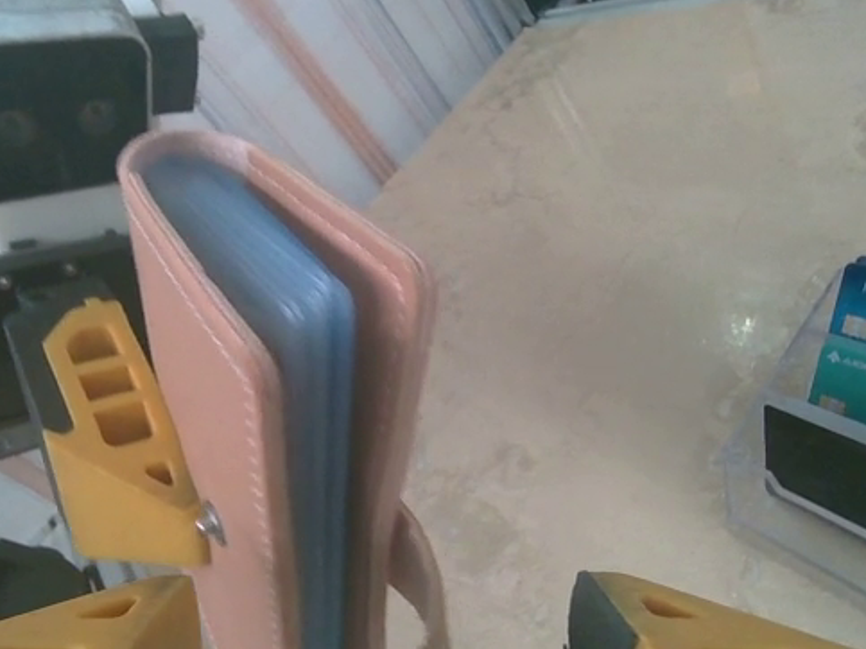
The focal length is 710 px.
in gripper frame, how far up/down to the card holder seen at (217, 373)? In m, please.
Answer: 0.027 meters up
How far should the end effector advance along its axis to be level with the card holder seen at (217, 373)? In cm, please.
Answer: 1.5 centimeters
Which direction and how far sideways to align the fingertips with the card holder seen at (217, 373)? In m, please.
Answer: 0.023 meters to the left
